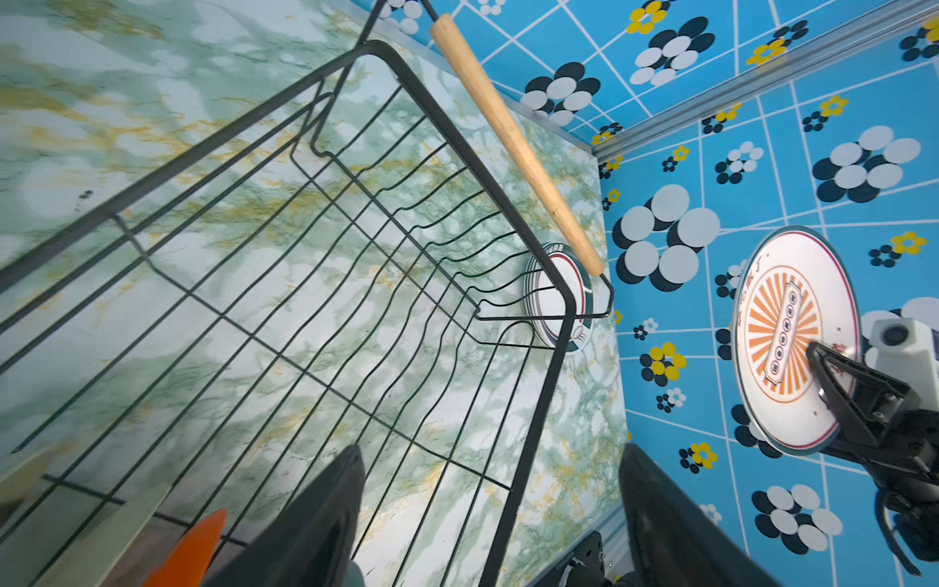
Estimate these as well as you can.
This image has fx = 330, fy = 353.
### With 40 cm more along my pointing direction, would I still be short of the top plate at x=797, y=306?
No

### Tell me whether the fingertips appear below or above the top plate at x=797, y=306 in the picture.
Below

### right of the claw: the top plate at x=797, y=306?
Yes

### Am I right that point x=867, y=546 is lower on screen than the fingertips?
Yes

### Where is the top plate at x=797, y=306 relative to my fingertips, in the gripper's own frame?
Right by 27.3 cm / down by 6.8 cm / forward by 18.1 cm

